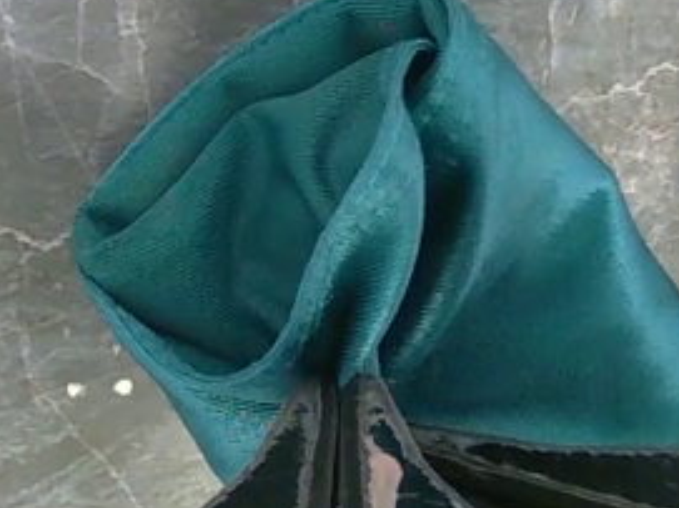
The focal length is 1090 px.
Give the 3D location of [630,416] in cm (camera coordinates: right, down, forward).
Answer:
(4.8, 2.7, 18.0)

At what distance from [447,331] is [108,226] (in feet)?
0.177

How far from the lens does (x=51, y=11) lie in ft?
0.486

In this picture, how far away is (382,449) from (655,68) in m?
0.098

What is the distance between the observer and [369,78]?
0.506 ft

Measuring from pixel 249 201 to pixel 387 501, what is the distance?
2.66 inches

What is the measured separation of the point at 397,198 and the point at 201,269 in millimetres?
30

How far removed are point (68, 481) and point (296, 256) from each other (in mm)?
52

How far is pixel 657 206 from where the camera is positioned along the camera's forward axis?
0.189m

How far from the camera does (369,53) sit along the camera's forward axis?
15.6 cm

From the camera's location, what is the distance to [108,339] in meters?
0.165

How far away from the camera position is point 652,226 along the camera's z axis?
19.0 cm

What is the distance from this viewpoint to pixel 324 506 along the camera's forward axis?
0.327ft

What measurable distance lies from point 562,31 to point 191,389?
8.1cm

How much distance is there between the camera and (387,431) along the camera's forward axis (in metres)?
0.120

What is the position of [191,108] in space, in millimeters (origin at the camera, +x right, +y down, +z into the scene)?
(-21, -21, 155)

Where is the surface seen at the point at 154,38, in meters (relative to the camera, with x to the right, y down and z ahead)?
(-0.026, -0.030, 0.154)

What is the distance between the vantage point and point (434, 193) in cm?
15.9
